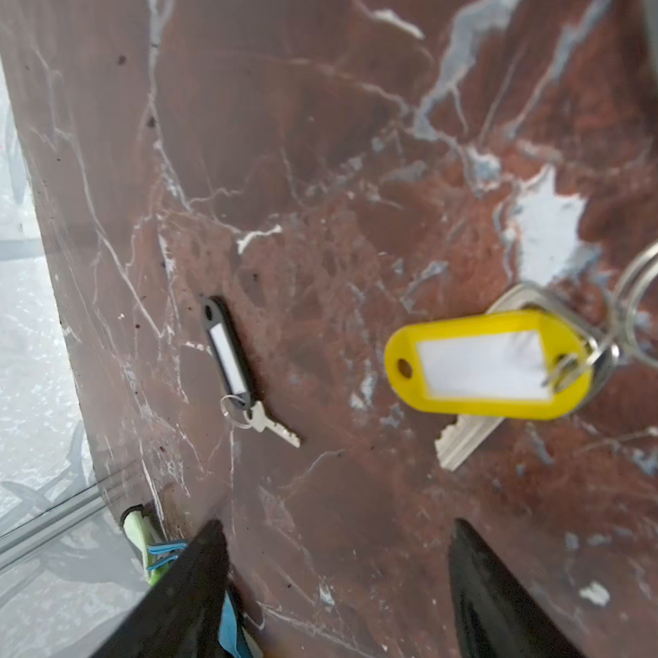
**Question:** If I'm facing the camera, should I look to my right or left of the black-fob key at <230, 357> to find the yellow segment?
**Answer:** left

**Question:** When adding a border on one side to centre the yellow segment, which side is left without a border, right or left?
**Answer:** left

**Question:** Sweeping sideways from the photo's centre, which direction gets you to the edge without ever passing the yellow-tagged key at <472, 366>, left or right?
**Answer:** left

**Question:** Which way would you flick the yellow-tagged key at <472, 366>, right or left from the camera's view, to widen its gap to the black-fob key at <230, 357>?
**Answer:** right

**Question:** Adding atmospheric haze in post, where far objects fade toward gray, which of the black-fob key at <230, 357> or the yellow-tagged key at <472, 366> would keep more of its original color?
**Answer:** the yellow-tagged key

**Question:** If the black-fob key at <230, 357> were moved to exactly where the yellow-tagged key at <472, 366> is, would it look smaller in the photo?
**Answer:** no

